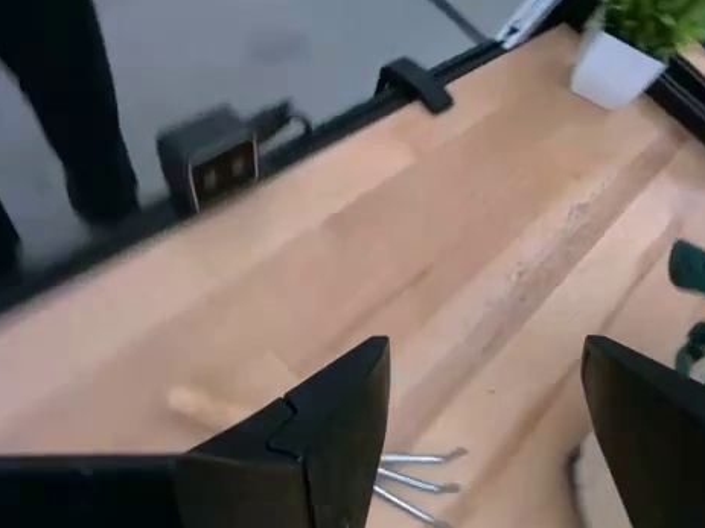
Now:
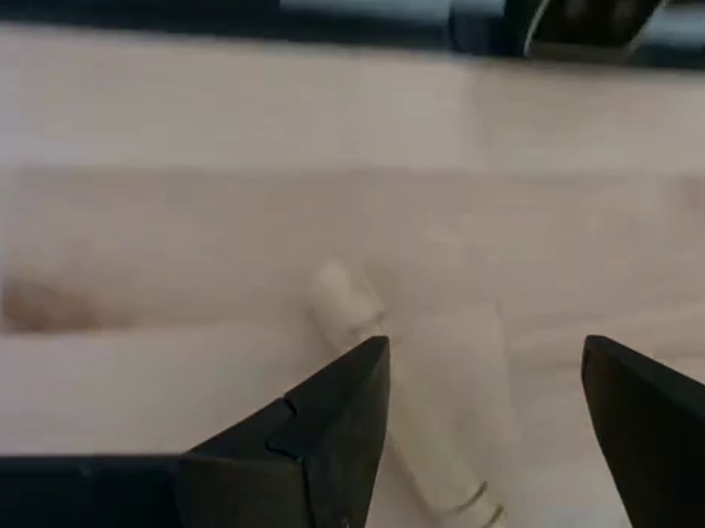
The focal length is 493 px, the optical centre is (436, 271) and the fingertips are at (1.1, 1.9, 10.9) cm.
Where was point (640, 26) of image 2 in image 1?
[253, 162]
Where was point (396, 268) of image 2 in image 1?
[207, 367]
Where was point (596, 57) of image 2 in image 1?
[240, 193]
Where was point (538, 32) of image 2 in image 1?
[198, 197]
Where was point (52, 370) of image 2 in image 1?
out of view
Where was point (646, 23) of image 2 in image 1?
[255, 158]
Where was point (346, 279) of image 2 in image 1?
[185, 390]
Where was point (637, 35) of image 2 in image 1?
[255, 165]
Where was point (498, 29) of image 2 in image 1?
[177, 203]
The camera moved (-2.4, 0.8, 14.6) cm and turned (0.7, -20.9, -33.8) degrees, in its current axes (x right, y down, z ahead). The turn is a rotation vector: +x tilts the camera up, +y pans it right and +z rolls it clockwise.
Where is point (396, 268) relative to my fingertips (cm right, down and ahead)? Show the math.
Same point in image 1: (207, 367)
Lens distortion: small, but the shift is too small to rely on once the turn is undone
Depth ≈ 15.7 cm
Right of the camera = (x - centre x) × depth / focal length = (396 - 436) × 15.7 / 493 = -1.3 cm
Down from the camera = (y - centre y) × depth / focal length = (268 - 271) × 15.7 / 493 = -0.1 cm
From the fingertips = (right, down, depth) - fingertips = (-1.3, -0.1, 15.7) - (1.1, 1.9, 10.9) = (-2.4, -2.0, 4.8) cm
If I closed now, would that point be between the fingertips? no
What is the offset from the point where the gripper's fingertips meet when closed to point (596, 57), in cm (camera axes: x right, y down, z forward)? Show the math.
Same point in image 1: (240, 193)
Lens distortion: small
Corrected for the turn = (240, 193) rotated by (-0.7, 20.9, 33.8) degrees = (489, 163)
Shift in x = 489 - 596 = -107 px
Pixels from centre = 489 - 436 = 53 px
Depth = (focal length × move right - pixels from centre × move ahead) / shift = (493 × (-2.4) - 53 × 14.6) / (-107) = (-1183.2 - 773.8) / (-107) = -1957 / (-107) = 18.3 cm
Right of the camera = (x - centre x) × depth / focal length = (596 - 436) × 18.3 / 493 = 5.9 cm
Down from the camera = (y - centre y) × depth / focal length = (57 - 271) × 18.3 / 493 = -7.9 cm
From the fingertips = (right, down, depth) - fingertips = (5.9, -7.9, 18.3) - (1.1, 1.9, 10.9) = (4.8, -9.8, 7.4) cm
If I closed now, would that point be between the fingertips? no
